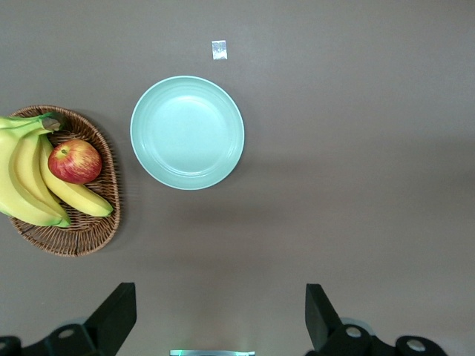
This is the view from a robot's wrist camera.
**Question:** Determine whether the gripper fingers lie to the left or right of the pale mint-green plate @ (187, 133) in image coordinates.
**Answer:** Right.

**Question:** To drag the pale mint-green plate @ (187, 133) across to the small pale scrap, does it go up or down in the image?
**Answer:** Up.

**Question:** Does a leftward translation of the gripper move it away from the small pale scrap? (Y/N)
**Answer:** N.

